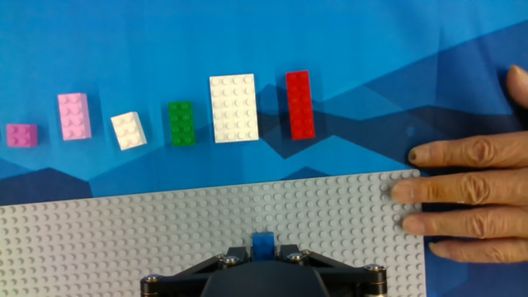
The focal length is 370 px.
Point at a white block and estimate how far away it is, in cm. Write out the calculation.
Position in the image: (233, 101)
Edges: (231, 75), (236, 141)
Size in pixels = √((236 - 231)² + (141 - 75)²) = 66 px
Actual size ≈ 4.8 cm
Distance from the camera = focal length · actual size / size in pixels = 370 · 4.8 / 66 = 26.9 cm
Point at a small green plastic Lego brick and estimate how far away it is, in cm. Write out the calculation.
Position in the image: (180, 108)
Edges: (179, 101), (184, 145)
Size in pixels = √((184 - 179)² + (145 - 101)²) = 44 px
Actual size ≈ 3.2 cm
Distance from the camera = focal length · actual size / size in pixels = 370 · 3.2 / 44 = 26.9 cm
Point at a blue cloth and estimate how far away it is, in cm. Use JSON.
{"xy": [407, 60], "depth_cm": 26.7}
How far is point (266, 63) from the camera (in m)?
0.268
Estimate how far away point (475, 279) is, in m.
0.290
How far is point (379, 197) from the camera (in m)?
0.281
